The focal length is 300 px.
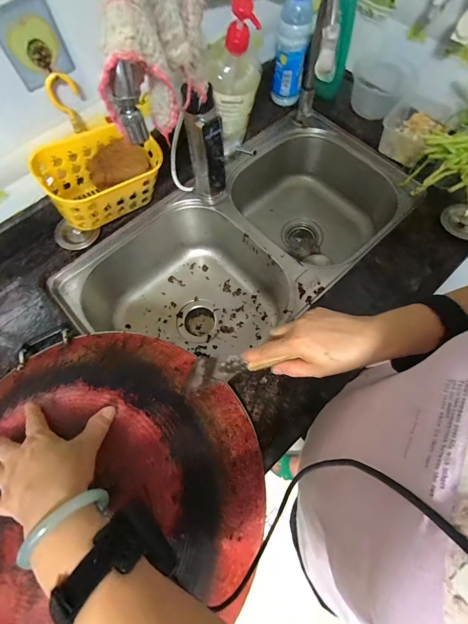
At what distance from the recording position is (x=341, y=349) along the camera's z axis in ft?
1.034

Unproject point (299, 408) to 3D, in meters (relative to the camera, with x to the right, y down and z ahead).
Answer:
(0.100, 0.147, 0.455)

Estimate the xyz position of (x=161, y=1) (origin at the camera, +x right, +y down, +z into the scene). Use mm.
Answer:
(-70, -299, 287)

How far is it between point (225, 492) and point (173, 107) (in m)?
0.462

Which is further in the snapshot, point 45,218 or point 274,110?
point 274,110

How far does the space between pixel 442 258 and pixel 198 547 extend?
61.6 centimetres

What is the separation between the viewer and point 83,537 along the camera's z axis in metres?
0.218

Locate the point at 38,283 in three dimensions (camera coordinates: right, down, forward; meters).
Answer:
(-0.364, -0.054, 0.554)

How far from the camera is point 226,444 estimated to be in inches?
15.30

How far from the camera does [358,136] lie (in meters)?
0.725

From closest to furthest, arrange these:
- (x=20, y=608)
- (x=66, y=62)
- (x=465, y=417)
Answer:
(x=465, y=417)
(x=20, y=608)
(x=66, y=62)

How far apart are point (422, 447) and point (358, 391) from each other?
15.7 centimetres

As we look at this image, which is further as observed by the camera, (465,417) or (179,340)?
(179,340)

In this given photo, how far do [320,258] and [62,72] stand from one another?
1.867ft

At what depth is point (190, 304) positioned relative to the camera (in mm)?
771

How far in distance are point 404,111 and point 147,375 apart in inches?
33.31

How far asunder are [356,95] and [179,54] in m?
0.544

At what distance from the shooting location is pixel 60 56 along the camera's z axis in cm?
42.9

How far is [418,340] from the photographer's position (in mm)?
306

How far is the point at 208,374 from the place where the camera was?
1.343 ft

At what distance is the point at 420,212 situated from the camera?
621 mm

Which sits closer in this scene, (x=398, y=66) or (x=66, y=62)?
(x=66, y=62)

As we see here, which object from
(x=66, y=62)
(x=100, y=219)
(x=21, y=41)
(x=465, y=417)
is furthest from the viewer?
(x=100, y=219)
